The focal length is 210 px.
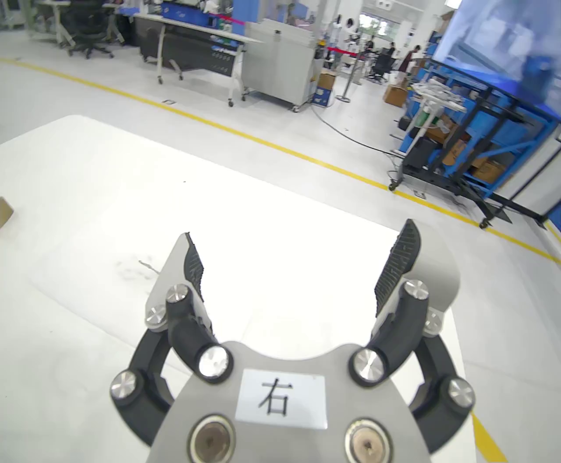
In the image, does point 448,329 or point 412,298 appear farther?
point 448,329

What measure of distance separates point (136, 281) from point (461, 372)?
518 mm

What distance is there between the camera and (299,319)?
0.305 metres

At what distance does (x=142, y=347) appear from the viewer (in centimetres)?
7.2

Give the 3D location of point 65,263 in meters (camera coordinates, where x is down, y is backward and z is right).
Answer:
(0.058, -0.270, -0.315)

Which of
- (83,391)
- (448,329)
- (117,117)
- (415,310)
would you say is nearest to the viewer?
(415,310)

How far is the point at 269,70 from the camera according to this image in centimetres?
260.6

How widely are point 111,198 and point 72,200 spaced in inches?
2.46

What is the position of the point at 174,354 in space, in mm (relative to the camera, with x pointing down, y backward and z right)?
(157, -238, -135)

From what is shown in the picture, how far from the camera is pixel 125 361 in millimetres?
221

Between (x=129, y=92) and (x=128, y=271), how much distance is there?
9.697ft

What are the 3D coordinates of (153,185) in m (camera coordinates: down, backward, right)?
(-0.075, -0.413, -0.272)

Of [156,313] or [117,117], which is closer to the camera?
[156,313]

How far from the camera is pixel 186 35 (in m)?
2.306

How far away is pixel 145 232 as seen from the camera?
0.336 m

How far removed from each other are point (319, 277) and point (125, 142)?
0.548 metres

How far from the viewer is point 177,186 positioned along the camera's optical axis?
0.428 m

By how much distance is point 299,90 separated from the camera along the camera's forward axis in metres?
2.709

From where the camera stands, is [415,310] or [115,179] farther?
[115,179]

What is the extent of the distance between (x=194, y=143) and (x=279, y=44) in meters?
1.666

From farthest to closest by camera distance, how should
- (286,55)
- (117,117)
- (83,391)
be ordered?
(286,55), (117,117), (83,391)

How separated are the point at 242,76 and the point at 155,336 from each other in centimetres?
333.3

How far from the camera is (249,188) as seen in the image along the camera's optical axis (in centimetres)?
48.6
